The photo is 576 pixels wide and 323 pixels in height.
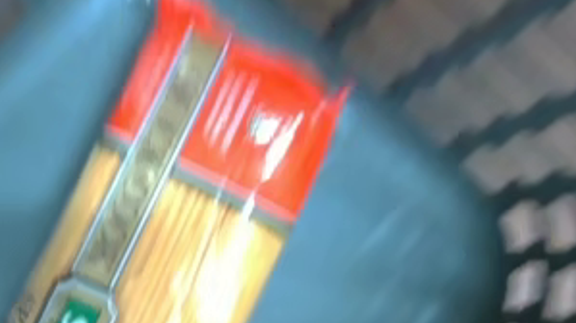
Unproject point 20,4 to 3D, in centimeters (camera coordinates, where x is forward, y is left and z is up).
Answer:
(22.5, 10.0, 5.9)

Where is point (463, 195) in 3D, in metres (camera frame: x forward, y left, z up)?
(0.271, -0.072, -0.014)

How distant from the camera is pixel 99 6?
253 mm

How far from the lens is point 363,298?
267 mm

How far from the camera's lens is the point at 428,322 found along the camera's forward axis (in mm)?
269

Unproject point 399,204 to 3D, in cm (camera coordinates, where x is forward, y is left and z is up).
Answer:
(27.2, -4.6, -1.9)

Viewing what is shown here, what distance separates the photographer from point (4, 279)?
0.24 m

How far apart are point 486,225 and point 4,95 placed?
8.08 inches

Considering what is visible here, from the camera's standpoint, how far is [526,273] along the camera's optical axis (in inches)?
9.89

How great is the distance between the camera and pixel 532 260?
9.84 inches

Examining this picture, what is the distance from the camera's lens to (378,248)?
0.27 m

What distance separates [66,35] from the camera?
0.824 ft

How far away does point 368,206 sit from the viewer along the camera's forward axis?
271 mm
